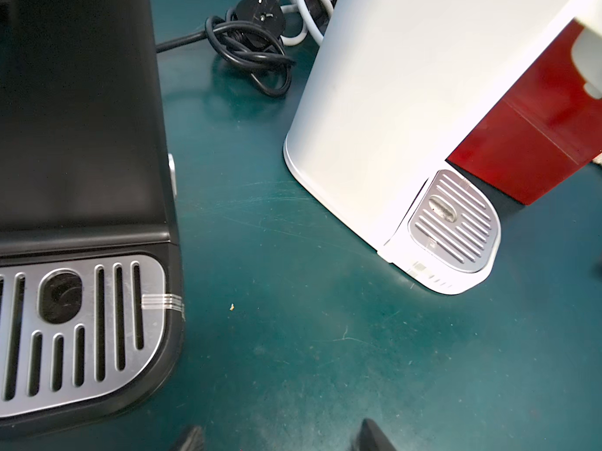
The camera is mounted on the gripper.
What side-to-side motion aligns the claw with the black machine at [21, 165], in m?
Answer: 0.109 m left
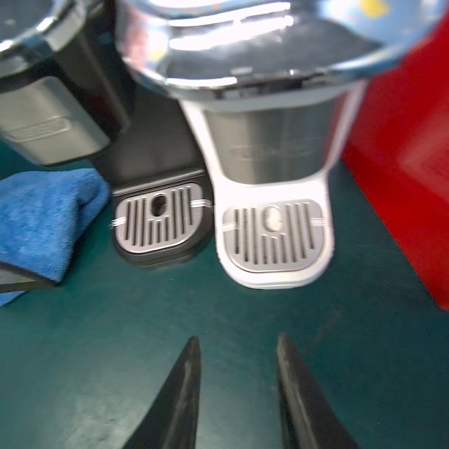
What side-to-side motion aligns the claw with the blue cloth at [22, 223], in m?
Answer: 0.231 m left
